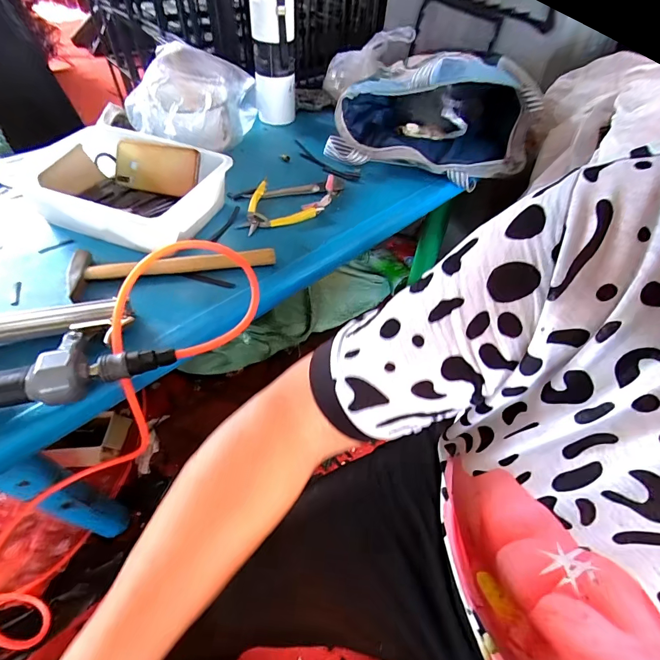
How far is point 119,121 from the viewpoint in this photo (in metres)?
0.809

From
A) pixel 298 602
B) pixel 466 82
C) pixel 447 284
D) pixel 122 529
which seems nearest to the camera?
pixel 447 284

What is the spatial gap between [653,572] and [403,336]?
172 millimetres

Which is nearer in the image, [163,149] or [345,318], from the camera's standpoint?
[163,149]

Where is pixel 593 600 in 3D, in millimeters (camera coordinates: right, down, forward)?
(145, 149, 209)

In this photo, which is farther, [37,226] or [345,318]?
[345,318]

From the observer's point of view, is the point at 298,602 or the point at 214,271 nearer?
the point at 298,602

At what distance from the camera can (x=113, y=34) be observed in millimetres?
1922

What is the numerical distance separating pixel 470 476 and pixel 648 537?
10.3 centimetres

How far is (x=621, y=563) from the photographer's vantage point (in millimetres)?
201

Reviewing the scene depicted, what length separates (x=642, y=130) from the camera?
450 millimetres

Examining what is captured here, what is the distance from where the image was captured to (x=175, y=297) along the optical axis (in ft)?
1.676

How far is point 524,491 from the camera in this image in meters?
0.233

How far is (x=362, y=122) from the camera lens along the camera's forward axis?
811mm

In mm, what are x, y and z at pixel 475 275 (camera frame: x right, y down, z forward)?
(78, -29, 204)

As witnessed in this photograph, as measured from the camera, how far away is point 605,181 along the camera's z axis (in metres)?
0.181

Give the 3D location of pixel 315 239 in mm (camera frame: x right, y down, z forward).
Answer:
(-23, -145, 606)

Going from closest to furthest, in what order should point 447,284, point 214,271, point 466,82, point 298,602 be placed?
1. point 447,284
2. point 298,602
3. point 214,271
4. point 466,82

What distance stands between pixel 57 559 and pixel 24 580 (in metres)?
0.050

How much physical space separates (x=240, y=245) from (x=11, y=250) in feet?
1.080

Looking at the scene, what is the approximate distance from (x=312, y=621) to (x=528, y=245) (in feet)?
1.317

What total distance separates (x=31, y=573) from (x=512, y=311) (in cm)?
90.1

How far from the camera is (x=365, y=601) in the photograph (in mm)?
387
